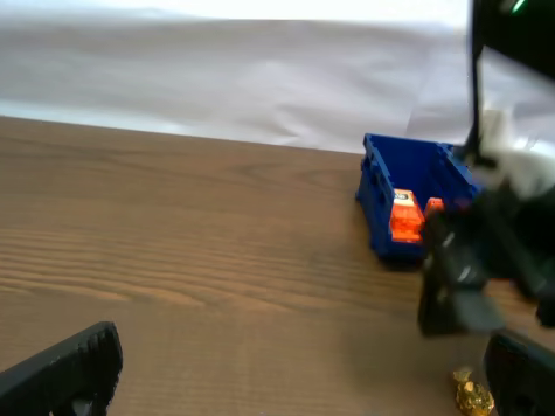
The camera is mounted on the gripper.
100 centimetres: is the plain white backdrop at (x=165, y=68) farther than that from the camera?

no

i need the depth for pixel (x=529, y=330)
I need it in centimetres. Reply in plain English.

The camera is 33.2 centimetres from pixel (x=529, y=330).

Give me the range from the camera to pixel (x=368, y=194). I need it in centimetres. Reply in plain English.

Its depth is about 45.2 centimetres.

